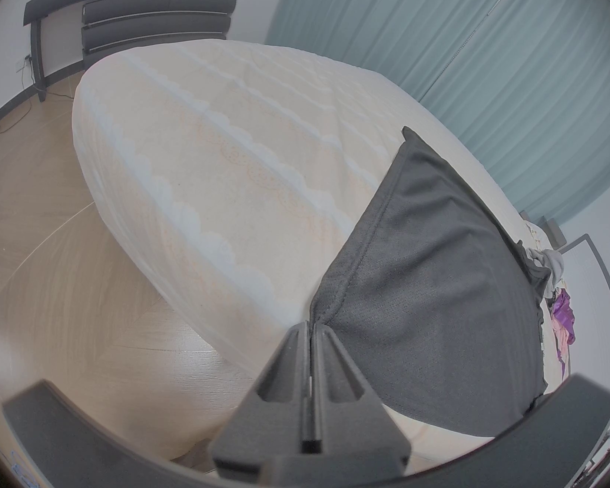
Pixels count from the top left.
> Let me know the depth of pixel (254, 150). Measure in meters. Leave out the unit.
0.137
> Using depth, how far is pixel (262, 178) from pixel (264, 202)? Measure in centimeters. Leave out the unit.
2.0
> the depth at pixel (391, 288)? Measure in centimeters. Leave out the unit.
12.2
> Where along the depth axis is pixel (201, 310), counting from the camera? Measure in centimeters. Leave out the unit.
11.6
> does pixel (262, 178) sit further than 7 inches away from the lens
No
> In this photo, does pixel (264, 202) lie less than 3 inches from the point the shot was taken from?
No
